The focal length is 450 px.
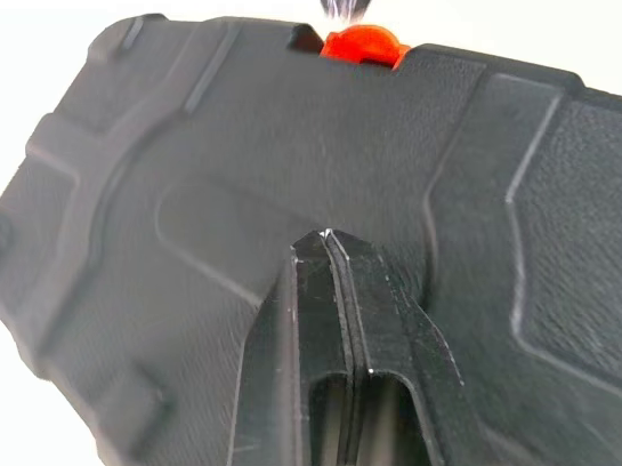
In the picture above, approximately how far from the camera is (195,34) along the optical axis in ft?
0.59

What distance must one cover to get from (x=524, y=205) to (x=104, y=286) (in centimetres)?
13.0

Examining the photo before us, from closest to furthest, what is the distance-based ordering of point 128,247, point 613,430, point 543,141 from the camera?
point 613,430 < point 543,141 < point 128,247

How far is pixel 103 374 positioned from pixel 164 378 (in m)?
0.02

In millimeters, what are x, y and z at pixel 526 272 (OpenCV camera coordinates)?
(50, 9, 106)

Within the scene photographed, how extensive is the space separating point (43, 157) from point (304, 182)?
13.1 cm

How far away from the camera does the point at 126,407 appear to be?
0.411ft

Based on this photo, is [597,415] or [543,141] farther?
[543,141]

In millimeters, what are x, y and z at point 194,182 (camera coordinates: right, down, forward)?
(-39, -17, 150)

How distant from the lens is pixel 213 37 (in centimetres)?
17.6

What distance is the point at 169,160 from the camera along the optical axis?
0.16 m

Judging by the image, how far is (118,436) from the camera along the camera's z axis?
12.2cm

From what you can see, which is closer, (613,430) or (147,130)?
(613,430)

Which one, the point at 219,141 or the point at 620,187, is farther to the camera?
the point at 219,141

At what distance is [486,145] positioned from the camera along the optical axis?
0.12m

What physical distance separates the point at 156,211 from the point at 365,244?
0.274ft

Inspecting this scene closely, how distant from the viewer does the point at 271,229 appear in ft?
0.42

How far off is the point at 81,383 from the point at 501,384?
0.392 feet

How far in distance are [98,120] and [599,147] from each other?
17.9 centimetres

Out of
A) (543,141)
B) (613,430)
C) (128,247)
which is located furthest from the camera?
(128,247)

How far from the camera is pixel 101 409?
0.421 ft

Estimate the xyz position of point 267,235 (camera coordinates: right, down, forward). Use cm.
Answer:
(-1.3, 0.1, 12.9)

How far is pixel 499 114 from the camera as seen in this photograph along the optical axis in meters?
0.12
